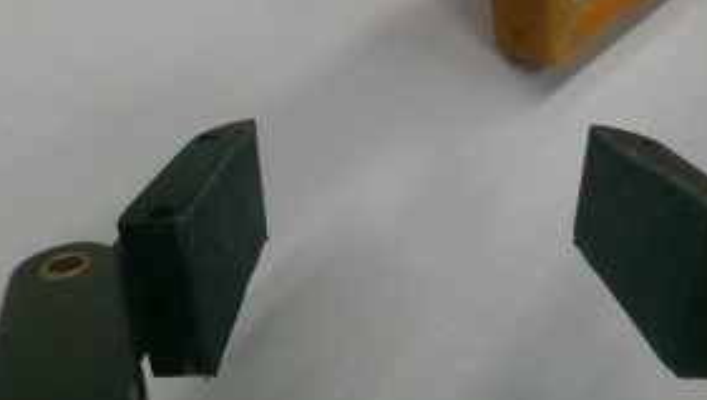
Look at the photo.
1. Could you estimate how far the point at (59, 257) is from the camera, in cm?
7 cm
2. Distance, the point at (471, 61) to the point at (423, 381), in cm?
10 cm
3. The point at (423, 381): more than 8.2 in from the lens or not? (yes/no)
No
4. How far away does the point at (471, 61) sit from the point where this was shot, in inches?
6 in
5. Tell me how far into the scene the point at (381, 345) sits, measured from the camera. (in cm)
12 cm
